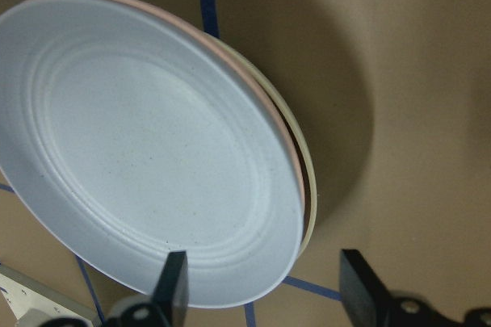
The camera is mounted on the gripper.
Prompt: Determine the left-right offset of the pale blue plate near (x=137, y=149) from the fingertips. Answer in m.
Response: 0.081 m left.

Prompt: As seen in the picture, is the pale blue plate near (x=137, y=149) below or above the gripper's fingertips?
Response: Above.

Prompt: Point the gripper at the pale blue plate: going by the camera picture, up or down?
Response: Up.

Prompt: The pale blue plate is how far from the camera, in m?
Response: ~0.266 m.

